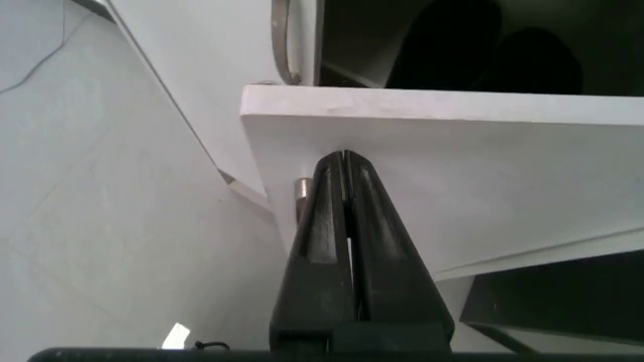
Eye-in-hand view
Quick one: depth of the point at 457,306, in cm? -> 88.8 centimeters
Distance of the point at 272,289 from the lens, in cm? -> 86.6 centimeters
